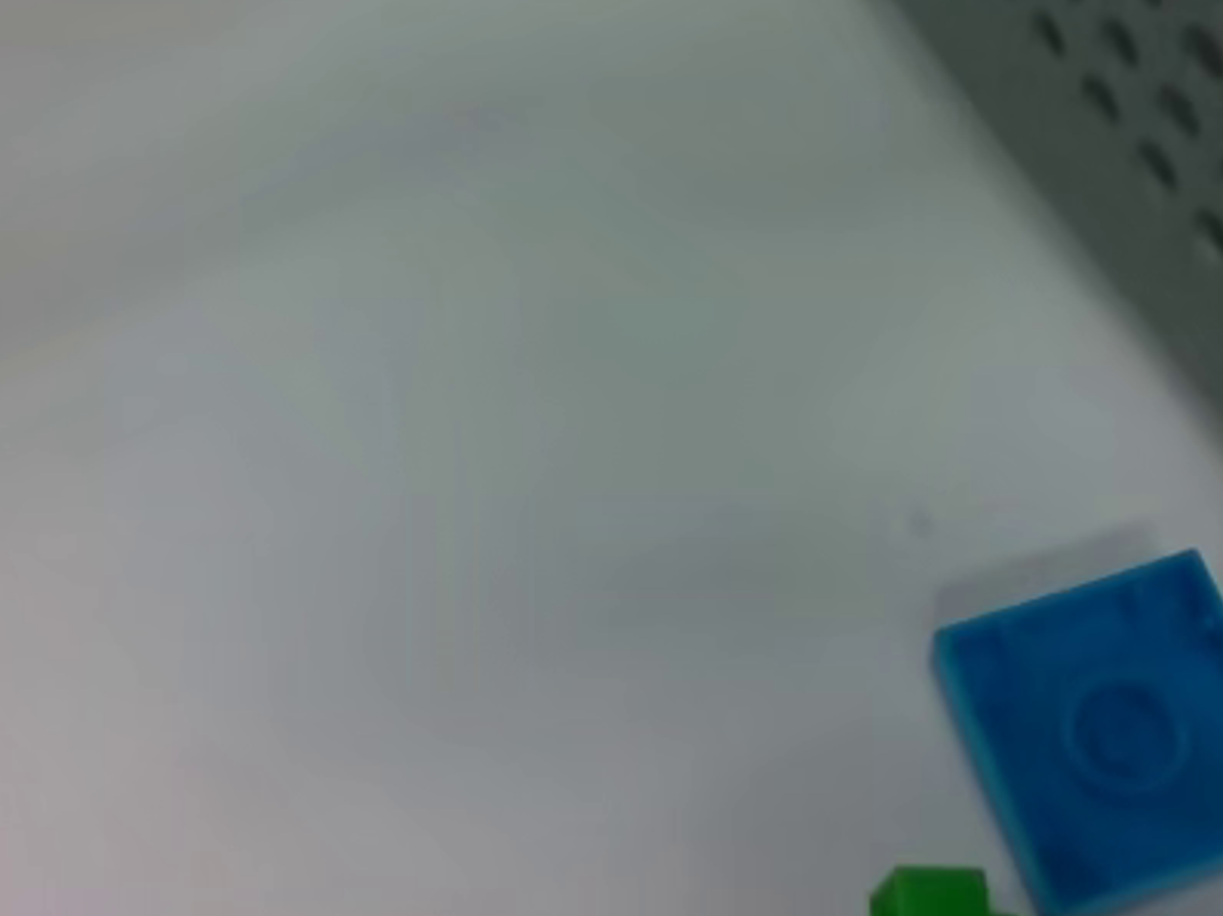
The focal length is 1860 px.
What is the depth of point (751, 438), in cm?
23.7
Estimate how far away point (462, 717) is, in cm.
22.0
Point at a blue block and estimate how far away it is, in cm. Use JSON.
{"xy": [1141, 763], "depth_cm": 20.3}
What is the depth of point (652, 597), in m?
0.23
